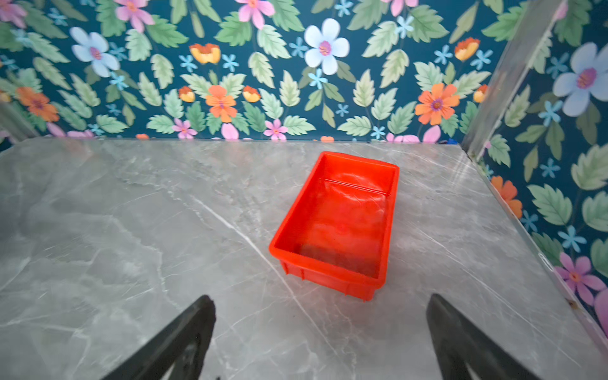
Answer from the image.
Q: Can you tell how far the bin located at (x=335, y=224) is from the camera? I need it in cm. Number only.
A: 33.4
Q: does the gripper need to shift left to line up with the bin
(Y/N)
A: N
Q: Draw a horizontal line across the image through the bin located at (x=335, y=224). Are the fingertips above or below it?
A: below
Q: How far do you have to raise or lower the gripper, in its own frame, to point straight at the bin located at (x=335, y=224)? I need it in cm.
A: down: 11.6
